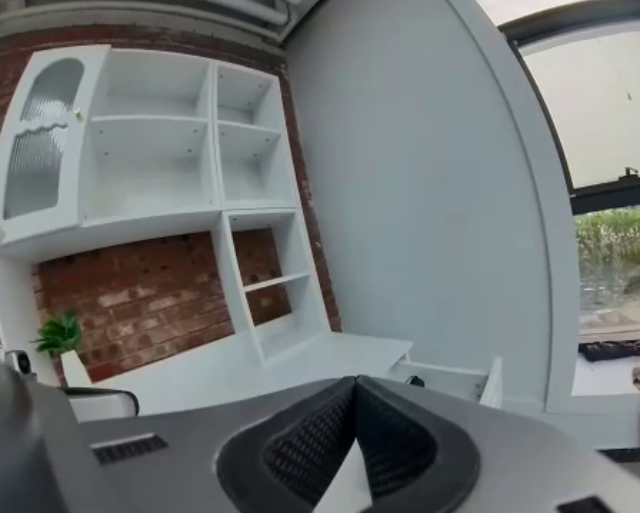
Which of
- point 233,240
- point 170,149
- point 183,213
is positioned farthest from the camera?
point 233,240

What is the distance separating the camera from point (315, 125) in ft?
3.88

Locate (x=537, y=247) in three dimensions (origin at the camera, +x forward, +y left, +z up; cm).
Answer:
(49.3, -70.0, 4.1)

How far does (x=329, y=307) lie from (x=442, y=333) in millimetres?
647

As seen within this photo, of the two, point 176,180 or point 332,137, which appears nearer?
point 176,180

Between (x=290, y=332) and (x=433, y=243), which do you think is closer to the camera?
(x=433, y=243)

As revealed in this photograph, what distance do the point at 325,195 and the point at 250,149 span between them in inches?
18.03

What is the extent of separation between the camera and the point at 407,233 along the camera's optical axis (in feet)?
2.82

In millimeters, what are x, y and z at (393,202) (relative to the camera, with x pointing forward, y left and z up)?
(889, -313, 240)

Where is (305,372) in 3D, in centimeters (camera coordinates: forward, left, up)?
(58.4, 5.1, -33.4)

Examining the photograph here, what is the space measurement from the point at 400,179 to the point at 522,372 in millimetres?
936

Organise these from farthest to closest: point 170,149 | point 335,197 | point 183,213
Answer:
point 335,197, point 170,149, point 183,213

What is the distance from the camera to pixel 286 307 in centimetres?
108.8

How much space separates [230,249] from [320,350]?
445 mm

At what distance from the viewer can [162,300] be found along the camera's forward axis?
0.78 metres

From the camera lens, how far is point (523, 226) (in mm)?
522

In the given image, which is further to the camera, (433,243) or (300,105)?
(300,105)

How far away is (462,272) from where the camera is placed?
706 mm

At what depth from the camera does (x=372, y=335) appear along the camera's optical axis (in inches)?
43.30

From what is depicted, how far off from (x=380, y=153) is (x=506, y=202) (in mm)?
559

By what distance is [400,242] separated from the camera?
892 mm

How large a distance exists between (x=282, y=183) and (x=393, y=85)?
2.154 ft

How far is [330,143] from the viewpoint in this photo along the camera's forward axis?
3.631ft
